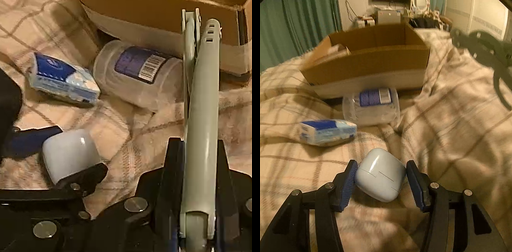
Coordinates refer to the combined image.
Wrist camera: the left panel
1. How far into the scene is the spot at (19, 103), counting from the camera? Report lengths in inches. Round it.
about 5 in
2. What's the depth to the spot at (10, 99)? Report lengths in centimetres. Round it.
about 12 cm
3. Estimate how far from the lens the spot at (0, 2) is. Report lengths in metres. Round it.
about 0.39 m
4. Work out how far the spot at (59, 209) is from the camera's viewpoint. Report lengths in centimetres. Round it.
about 19 cm
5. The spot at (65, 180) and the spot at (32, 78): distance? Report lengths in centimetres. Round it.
about 12 cm
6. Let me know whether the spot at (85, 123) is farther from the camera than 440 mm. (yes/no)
no
